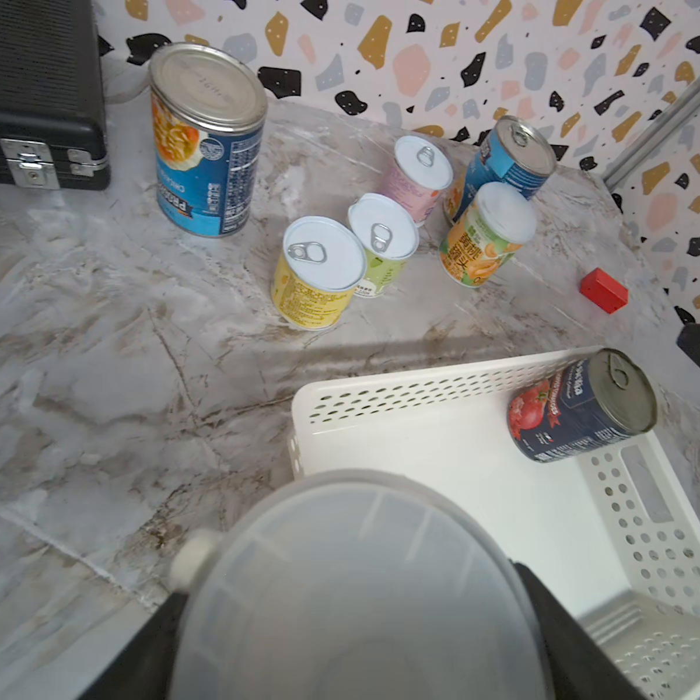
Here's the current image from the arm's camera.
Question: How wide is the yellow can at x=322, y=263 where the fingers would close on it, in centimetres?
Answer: 6.9cm.

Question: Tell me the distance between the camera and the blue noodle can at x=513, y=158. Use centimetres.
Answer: 42.9cm.

